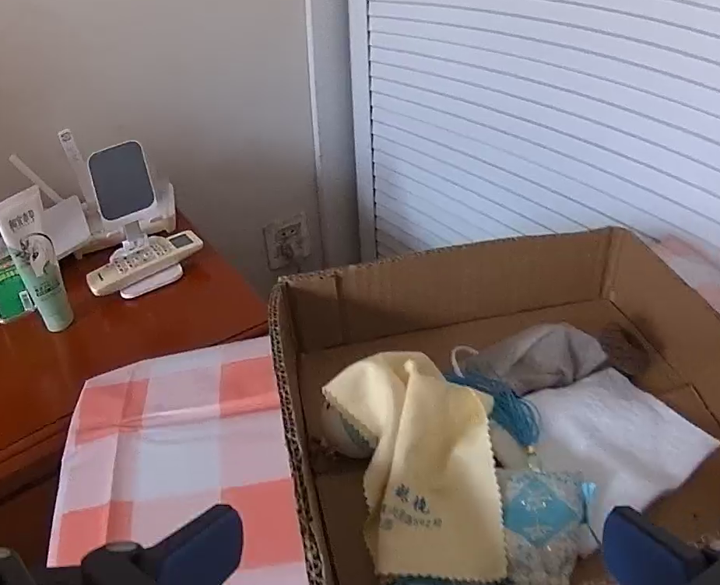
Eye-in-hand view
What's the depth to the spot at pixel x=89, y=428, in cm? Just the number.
37.0
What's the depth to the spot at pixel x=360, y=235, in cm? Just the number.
108.9
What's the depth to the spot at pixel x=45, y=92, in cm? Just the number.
68.9
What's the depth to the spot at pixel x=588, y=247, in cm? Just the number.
40.1
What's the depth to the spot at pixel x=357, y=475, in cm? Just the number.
30.0
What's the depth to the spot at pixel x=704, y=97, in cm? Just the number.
44.4
